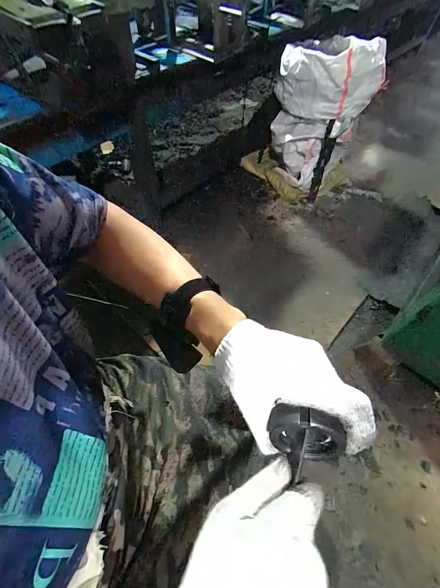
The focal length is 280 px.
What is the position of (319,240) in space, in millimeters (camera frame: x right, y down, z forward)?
(523, -279, 1491)

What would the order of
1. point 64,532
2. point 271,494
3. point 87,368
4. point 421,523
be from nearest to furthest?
point 271,494, point 64,532, point 87,368, point 421,523

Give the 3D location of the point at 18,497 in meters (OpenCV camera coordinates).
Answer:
(-0.149, 0.150, 0.211)

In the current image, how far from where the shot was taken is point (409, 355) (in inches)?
41.55

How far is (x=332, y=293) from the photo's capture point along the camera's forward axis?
4.336 ft

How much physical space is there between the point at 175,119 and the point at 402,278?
160.0 cm

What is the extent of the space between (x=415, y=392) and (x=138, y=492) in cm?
106.7

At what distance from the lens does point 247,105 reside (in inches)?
82.39

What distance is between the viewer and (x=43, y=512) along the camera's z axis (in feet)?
0.747

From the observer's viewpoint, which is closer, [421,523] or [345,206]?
[421,523]

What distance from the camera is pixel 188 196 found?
1.717 m

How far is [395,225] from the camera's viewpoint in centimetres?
158.8

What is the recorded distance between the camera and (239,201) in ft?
5.463

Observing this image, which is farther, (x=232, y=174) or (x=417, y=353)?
(x=232, y=174)

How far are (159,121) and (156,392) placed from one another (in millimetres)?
1827

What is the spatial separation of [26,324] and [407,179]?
218.6 cm

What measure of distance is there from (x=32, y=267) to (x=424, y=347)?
47.79 inches

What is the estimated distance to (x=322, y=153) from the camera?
141.5 cm

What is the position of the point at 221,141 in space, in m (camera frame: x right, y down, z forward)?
(0.009, -1.038, 1.937)

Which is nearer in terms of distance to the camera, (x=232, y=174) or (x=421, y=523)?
(x=421, y=523)

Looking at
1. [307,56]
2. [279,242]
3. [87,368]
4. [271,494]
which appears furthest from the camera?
[279,242]

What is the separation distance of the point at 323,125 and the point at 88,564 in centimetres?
158.2

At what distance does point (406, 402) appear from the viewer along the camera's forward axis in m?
1.059
